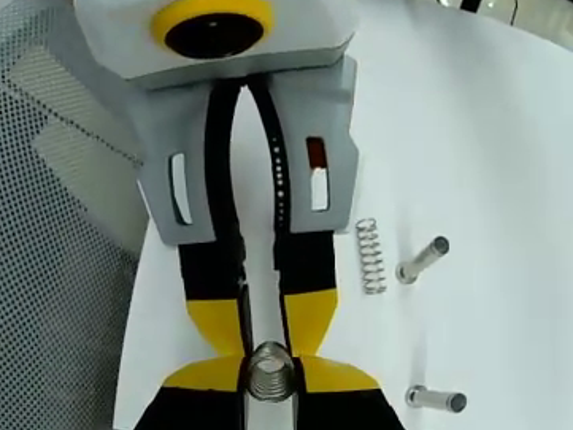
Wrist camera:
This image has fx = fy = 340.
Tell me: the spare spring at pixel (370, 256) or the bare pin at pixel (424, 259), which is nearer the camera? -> bare pin
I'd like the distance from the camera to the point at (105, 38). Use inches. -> 2.3
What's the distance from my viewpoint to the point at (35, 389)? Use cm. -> 15.7
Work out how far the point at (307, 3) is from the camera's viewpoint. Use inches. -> 2.3
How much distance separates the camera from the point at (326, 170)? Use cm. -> 11.9
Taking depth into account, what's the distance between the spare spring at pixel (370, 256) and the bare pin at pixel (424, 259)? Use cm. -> 4.9
